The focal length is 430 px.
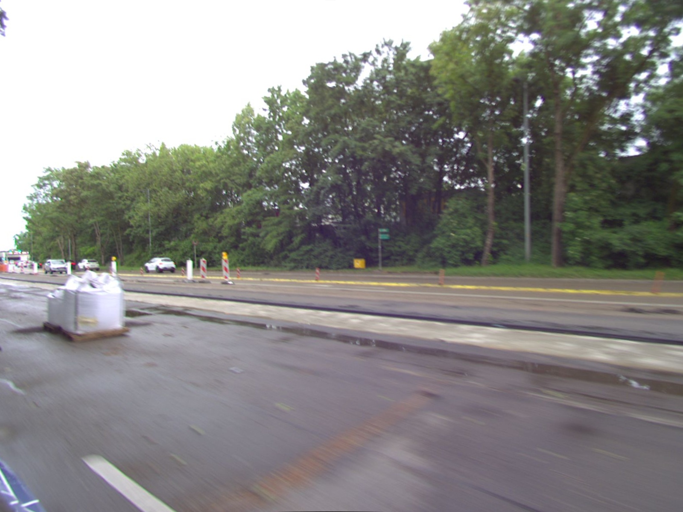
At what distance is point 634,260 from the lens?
19559 millimetres

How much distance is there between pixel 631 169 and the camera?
22928 mm

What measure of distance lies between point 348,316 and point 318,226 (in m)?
27.1

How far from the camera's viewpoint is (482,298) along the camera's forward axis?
1313cm

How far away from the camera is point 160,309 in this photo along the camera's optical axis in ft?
44.3

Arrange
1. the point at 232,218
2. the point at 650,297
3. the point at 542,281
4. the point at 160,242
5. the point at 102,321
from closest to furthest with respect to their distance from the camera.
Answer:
1. the point at 102,321
2. the point at 650,297
3. the point at 542,281
4. the point at 232,218
5. the point at 160,242

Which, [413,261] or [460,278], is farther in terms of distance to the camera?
[413,261]

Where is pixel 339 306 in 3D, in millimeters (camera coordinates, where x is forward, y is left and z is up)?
(12033, 56, -1392)

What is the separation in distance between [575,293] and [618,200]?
11409 millimetres

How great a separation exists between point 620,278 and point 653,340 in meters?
13.8

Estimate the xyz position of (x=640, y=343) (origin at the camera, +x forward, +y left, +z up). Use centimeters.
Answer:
(682, -472, -134)

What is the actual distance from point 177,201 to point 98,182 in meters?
20.0

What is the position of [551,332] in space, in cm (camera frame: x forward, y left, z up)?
(785, -383, -135)

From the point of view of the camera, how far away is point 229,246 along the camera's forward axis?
143 feet

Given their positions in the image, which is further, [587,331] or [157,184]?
[157,184]

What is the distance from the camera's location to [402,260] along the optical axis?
29322 mm

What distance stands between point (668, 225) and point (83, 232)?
79.8 metres

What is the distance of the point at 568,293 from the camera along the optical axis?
14.0m

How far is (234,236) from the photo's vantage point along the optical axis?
42.1 metres

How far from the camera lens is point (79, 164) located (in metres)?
61.7

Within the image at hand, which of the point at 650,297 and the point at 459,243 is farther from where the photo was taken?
the point at 459,243

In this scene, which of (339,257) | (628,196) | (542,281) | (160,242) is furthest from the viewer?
(160,242)

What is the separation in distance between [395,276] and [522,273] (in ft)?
24.4
